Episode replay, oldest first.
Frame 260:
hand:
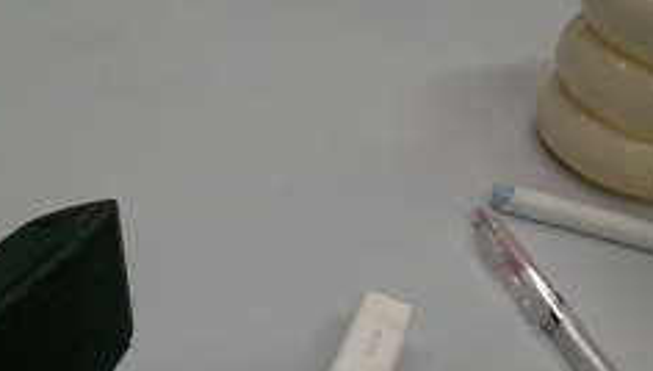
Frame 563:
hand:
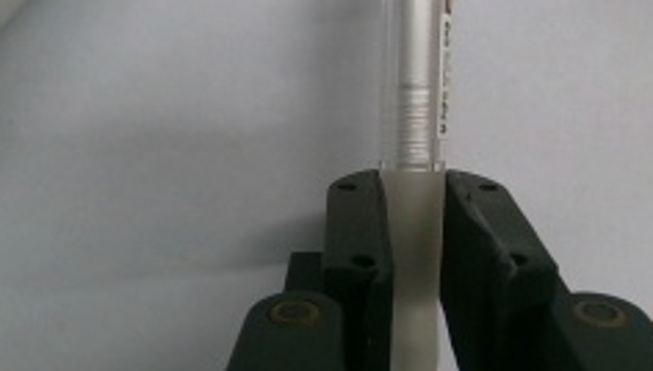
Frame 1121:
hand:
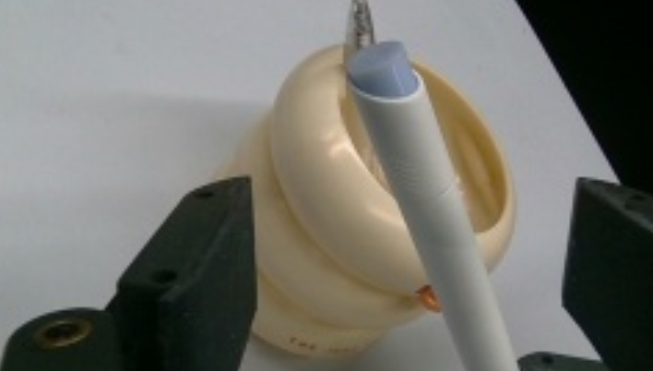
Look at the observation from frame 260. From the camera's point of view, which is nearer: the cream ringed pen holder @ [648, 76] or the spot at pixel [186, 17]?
Checking the cream ringed pen holder @ [648, 76] against the spot at pixel [186, 17], the one with less depth is the cream ringed pen holder @ [648, 76].
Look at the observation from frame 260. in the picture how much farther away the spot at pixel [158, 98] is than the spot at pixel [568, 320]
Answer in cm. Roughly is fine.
The distance from the camera to the spot at pixel [158, 98] minus the distance to the spot at pixel [568, 320] comes out to 8 cm.
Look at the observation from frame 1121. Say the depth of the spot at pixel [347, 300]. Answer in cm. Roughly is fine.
Along the camera's viewing axis, the spot at pixel [347, 300] is 21 cm out.
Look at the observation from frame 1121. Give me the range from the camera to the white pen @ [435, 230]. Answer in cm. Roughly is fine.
The photo places the white pen @ [435, 230] at a depth of 12 cm.
